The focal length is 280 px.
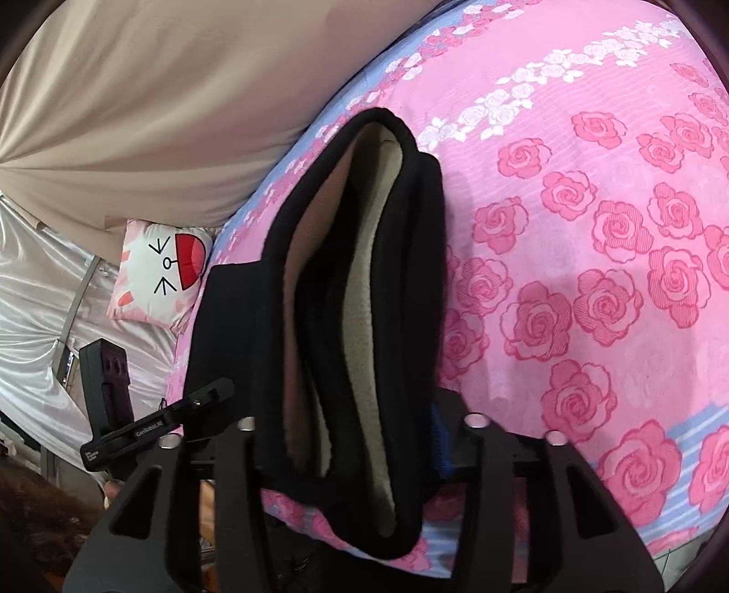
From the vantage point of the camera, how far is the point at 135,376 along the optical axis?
0.731 m

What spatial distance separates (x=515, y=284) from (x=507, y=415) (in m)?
0.058

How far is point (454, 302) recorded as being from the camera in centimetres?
13.5

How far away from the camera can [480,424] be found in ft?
0.250

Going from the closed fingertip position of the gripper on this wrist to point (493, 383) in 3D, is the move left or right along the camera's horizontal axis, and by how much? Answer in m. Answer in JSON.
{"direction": "right", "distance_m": 0.053}

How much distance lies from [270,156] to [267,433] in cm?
58.9

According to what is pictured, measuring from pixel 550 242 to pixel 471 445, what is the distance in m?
0.097

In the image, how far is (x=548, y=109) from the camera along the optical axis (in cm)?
12.3

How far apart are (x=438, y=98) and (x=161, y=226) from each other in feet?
2.154

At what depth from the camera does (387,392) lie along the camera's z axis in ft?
0.270

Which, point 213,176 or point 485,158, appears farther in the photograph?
point 213,176

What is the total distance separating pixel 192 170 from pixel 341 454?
593mm

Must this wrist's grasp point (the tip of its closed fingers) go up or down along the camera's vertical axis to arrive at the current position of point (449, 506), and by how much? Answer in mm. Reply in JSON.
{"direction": "down", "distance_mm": 49}

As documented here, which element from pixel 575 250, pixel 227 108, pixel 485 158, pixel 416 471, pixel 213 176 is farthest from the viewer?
pixel 213 176

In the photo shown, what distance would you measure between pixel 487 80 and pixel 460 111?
0.051 m

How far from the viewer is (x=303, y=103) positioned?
0.438 meters

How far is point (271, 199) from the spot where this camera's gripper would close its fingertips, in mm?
404

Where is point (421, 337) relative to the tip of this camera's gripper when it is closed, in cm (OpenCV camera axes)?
(2.2, -2.1, -2.2)

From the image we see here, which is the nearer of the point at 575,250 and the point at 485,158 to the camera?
the point at 575,250

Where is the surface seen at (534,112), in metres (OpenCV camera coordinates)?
(0.116, -0.125, 0.132)

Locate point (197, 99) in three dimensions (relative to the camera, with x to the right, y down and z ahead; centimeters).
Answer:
(-29.2, -35.2, 33.9)

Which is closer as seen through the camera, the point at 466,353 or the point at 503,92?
the point at 466,353

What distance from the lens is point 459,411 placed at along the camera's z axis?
3.45 inches

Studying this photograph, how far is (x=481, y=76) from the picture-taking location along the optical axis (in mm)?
180

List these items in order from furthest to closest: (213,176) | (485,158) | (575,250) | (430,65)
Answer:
(213,176) > (430,65) > (485,158) > (575,250)

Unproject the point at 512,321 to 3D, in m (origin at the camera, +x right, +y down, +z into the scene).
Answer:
(0.066, 0.010, 0.110)

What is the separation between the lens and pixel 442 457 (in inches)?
2.67
